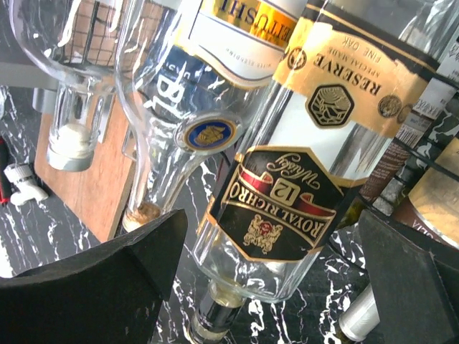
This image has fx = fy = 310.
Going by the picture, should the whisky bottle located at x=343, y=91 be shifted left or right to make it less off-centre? left
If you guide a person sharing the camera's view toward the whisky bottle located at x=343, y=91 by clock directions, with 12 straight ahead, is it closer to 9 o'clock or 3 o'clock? 3 o'clock
